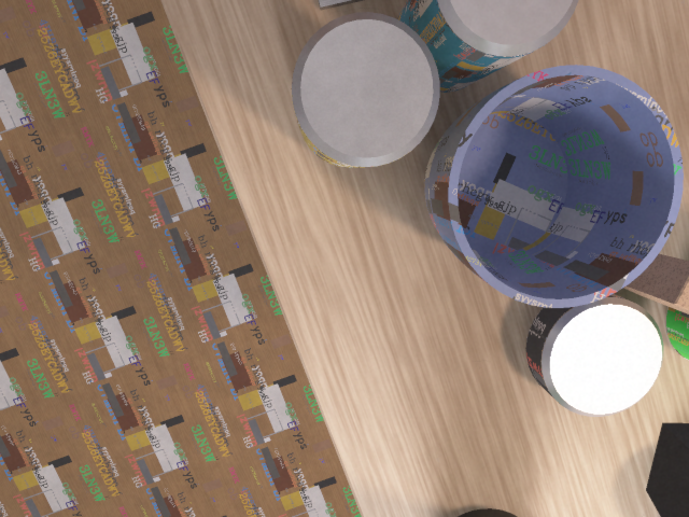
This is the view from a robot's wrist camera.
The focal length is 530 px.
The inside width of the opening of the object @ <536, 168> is 111 mm.
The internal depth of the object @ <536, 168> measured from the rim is 95 mm.
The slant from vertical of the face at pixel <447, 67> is 0°.
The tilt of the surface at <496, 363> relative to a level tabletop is 0°.
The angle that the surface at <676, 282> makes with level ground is 90°.
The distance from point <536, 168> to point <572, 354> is 127 mm.
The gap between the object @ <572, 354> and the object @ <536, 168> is 35 mm.
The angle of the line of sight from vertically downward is 10°.
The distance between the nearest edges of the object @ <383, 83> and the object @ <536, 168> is 19 mm.
